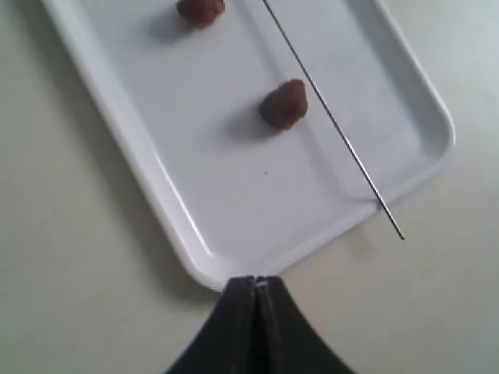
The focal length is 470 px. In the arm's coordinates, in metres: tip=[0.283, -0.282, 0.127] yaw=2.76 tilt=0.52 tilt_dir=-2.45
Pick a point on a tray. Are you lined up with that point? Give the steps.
Tray: pixel (246, 197)
Where the gripper would land: (185, 270)
Offset right in the picture: about 0.035 m
Offset up in the picture: about 0.040 m
Picture right, in the arm's axes = (cos(yaw), sin(yaw)) = (cos(2.76), sin(2.76)) = (-0.928, 0.372)
Picture up, in the arm's axes = (-sin(yaw), cos(yaw)) = (-0.372, -0.928)
Move = offset right * picture right + offset up * picture up = 0.035 * (-0.928, 0.372) + 0.040 * (-0.372, -0.928) = (-0.047, -0.024) m
New position = tip + move = (0.283, -0.282) + (-0.047, -0.024) = (0.236, -0.306) m
Distance to move = sqrt((-0.047)^2 + (-0.024)^2) = 0.053 m
Lined up (within 0.02 m)? 0.053 >= 0.02, so no
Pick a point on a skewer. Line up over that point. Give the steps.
Skewer: pixel (265, 2)
Where the gripper would land: (185, 270)
Offset right in the picture: about 0.049 m
Offset up in the picture: about 0.162 m
Picture right, in the arm's axes = (cos(yaw), sin(yaw)) = (cos(2.76), sin(2.76)) = (-0.928, 0.372)
Picture up, in the arm's axes = (-sin(yaw), cos(yaw)) = (-0.372, -0.928)
Move = offset right * picture right + offset up * picture up = 0.049 * (-0.928, 0.372) + 0.162 * (-0.372, -0.928) = (-0.106, -0.132) m
New position = tip + move = (0.283, -0.282) + (-0.106, -0.132) = (0.177, -0.414) m
Distance to move = sqrt((-0.106)^2 + (-0.132)^2) = 0.169 m
Lined up to begin with (within 0.02 m)? 0.169 >= 0.02, so no
